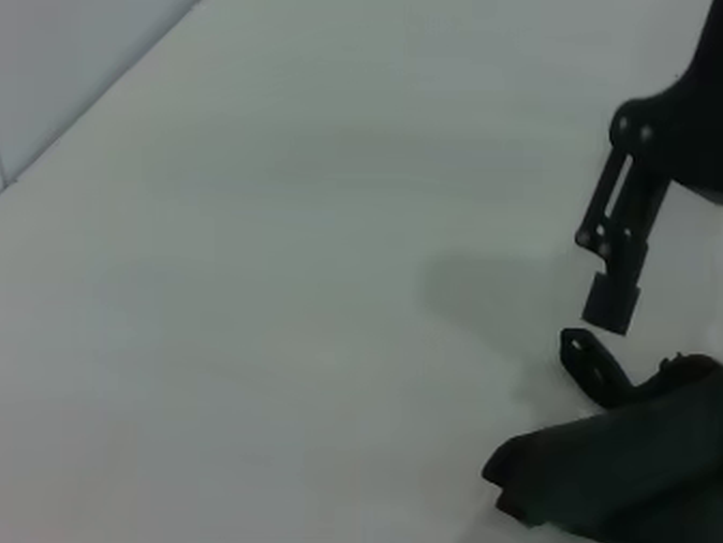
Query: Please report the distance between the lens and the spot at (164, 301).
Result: Approximately 590 millimeters
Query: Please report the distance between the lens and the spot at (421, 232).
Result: Approximately 628 millimeters
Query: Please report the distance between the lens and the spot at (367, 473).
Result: Approximately 489 millimeters
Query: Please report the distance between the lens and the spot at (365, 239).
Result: Approximately 625 millimeters
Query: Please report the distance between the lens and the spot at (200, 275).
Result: Approximately 605 millimeters
